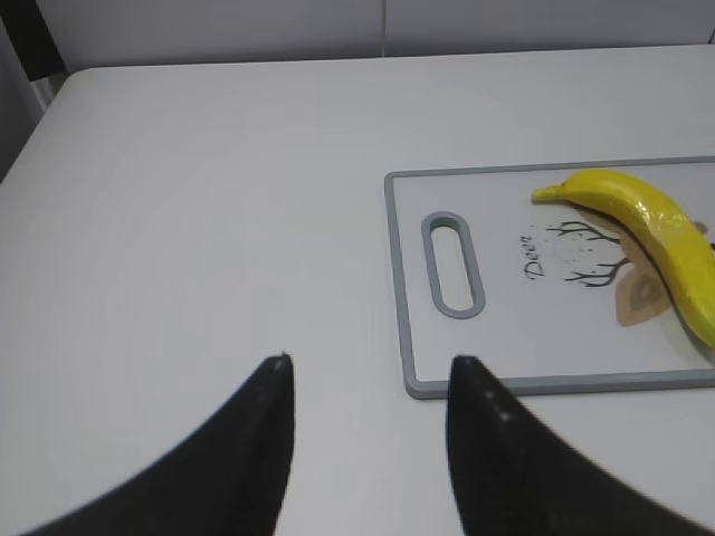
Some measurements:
Question: What's the camera's distance to the spot at pixel [199, 380]?
Answer: 384 millimetres

Question: I need to know: is the spot at pixel [302, 184] nearer the camera than the spot at pixel [97, 518] is? Write 1 for yes and 0 for no.
Answer: 0

Question: Is the spot at pixel [67, 123] less than 300 millimetres from the camera? Write 1 for yes and 0 for no.
Answer: 0

Question: What's the distance to the spot at pixel [387, 266] from the camera position?
Answer: 446 millimetres

